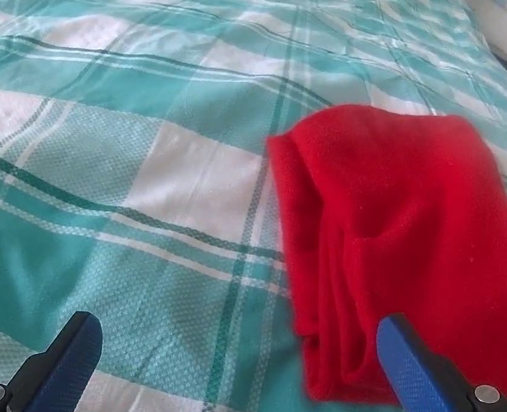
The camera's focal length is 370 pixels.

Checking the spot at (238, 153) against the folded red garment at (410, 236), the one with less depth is the folded red garment at (410, 236).
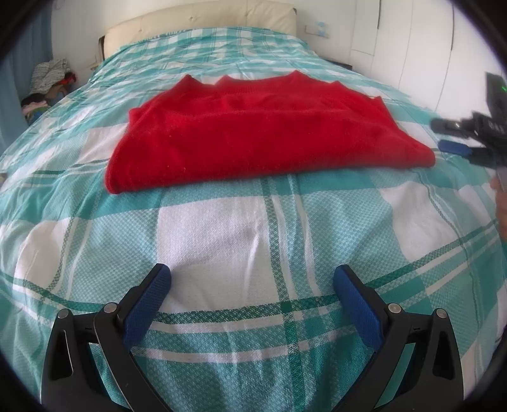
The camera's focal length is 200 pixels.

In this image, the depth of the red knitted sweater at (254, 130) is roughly 0.145 m.
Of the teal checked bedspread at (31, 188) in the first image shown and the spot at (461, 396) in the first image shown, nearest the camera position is the spot at (461, 396) in the first image shown.
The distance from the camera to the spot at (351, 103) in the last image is 0.243 m.
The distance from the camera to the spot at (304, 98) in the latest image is 0.241 m.
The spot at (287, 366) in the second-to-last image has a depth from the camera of 0.158 m.
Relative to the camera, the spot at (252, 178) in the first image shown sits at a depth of 0.238 m.
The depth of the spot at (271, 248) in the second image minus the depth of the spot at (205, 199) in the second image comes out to -0.025 m.
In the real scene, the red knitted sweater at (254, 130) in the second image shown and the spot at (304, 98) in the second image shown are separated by 0.157 m, point to point.
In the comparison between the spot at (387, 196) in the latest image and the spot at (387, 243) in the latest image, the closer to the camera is the spot at (387, 243) in the latest image.
